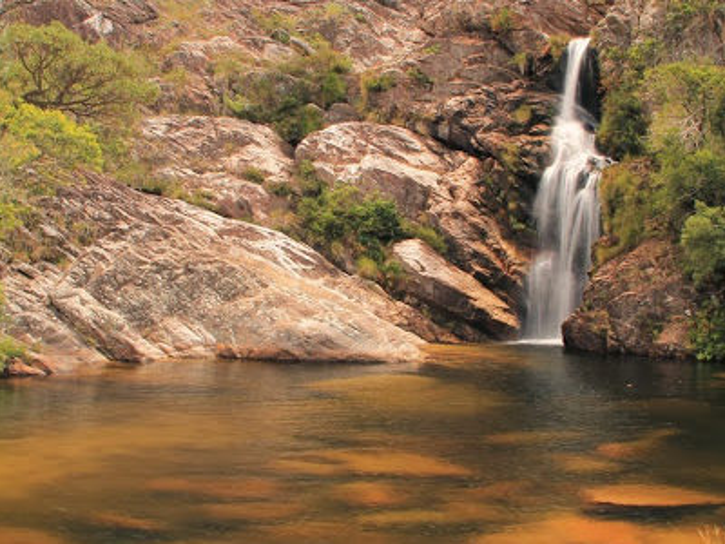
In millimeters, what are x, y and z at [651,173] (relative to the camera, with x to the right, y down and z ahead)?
(12153, -4154, 35405)

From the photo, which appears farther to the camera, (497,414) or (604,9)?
(604,9)

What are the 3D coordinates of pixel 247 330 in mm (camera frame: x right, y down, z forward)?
(-4048, 2071, 29340)

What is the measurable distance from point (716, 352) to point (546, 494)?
2260cm

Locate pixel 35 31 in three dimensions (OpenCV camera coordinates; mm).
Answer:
(-15436, -11329, 39206)

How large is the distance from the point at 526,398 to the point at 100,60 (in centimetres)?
2834

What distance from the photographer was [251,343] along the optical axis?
2912cm

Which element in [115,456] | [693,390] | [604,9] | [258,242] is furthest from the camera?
[604,9]

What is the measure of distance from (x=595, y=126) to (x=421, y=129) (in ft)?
33.6

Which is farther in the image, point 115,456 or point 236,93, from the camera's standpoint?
point 236,93

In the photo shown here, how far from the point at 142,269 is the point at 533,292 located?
21.0m

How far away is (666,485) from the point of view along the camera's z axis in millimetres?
12219

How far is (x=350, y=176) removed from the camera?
46.6 meters

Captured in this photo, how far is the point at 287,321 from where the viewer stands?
96.4 feet

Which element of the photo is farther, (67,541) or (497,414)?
(497,414)

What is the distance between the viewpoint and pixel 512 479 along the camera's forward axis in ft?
40.9

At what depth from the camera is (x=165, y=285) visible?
98.4 feet

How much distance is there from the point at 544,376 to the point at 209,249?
13803mm

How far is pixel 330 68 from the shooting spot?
57190 millimetres

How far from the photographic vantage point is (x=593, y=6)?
56.8 meters

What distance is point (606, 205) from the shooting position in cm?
3782

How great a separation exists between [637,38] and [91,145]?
30.4 m

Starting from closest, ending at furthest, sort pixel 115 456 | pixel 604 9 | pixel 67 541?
pixel 67 541, pixel 115 456, pixel 604 9
